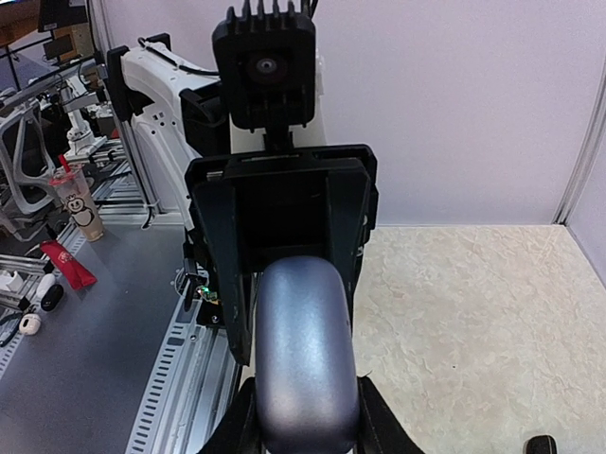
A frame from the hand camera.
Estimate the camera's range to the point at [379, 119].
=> Roughly 0.571 metres.
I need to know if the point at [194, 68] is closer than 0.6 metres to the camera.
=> yes
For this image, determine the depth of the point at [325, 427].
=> Somewhere near 0.062 metres.
